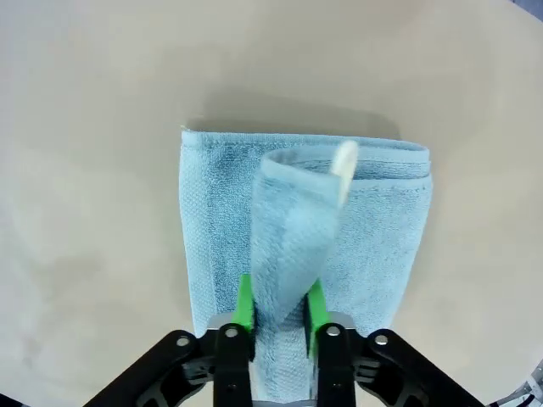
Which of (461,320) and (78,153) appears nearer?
(78,153)

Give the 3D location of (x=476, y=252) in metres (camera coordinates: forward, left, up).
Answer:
(0.243, -0.191, -0.040)

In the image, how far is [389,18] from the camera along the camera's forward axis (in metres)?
0.163

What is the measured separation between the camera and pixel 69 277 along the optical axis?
0.228 meters

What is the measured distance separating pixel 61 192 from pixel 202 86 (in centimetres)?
13.6

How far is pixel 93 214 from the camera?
0.206 metres

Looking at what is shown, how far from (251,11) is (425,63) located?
119 mm

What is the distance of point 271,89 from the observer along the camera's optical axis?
180 mm

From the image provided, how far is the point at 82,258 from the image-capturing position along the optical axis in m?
0.221

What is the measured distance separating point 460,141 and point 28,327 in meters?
0.466

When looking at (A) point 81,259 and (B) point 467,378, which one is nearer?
(A) point 81,259

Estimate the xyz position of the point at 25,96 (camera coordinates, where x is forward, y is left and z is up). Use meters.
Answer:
(0.164, 0.183, 0.084)

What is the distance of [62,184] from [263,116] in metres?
0.158

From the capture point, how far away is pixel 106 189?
0.199m

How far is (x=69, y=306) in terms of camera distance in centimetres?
24.2

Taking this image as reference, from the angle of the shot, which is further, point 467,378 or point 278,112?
point 467,378

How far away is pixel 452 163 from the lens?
0.206m
